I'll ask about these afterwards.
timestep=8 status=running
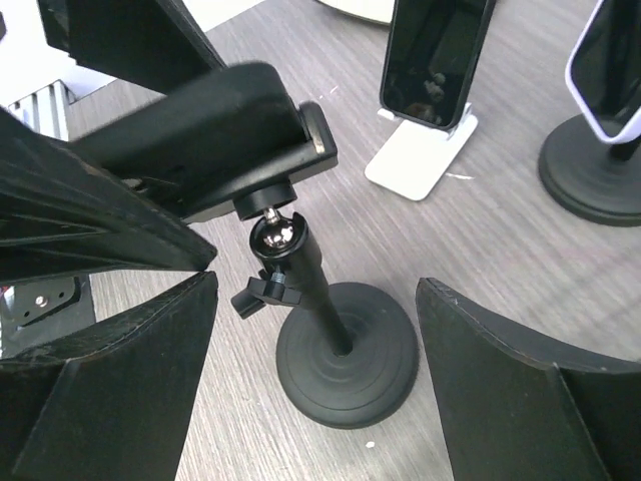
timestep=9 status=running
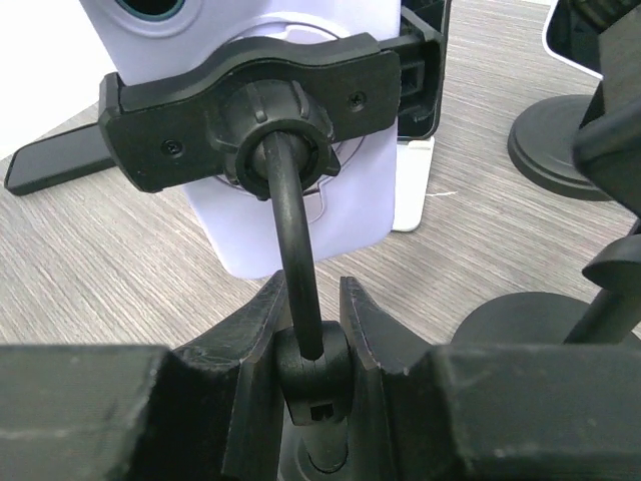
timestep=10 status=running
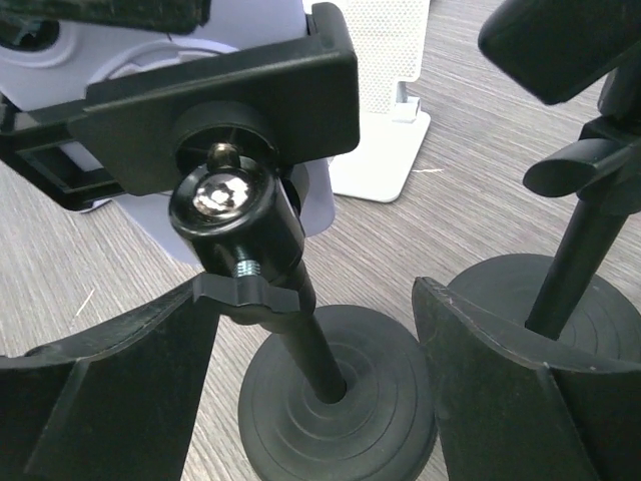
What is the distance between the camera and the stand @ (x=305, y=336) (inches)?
6.0
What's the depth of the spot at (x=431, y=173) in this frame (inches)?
12.5
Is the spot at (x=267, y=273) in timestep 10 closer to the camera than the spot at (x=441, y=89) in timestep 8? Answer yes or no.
Yes
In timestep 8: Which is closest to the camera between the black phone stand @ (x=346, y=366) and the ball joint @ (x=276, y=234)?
ball joint
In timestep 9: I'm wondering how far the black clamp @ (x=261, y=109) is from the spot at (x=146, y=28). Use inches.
1.3
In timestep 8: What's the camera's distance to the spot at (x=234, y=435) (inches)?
11.9
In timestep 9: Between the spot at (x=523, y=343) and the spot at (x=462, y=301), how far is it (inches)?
1.9
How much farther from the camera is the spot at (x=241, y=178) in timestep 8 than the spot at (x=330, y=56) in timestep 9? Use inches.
2.0
